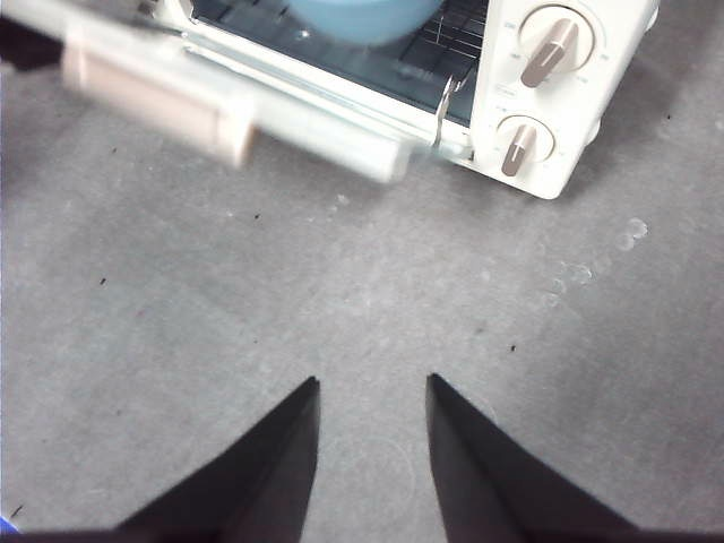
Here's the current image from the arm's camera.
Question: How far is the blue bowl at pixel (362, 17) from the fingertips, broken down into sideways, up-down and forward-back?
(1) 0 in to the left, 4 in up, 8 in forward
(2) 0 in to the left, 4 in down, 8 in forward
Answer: 1

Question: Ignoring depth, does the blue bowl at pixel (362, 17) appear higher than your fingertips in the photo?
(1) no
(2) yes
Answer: 2

